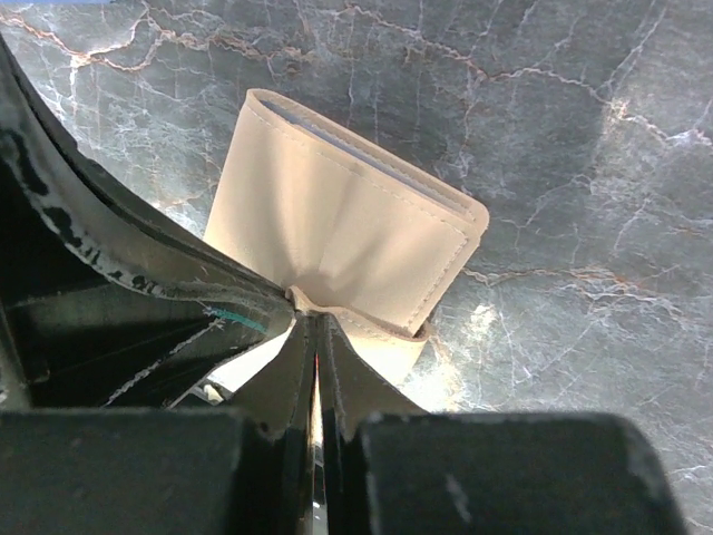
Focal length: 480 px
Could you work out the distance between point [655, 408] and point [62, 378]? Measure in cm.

Approx. 15.8 centimeters.

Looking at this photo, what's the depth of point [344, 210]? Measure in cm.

Approx. 13.6 centimeters.

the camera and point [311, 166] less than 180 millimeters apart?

Yes.

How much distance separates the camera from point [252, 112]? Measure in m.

Approx. 0.135 meters.

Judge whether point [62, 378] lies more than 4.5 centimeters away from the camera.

Yes.

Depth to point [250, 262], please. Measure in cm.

Approx. 15.5 centimeters.

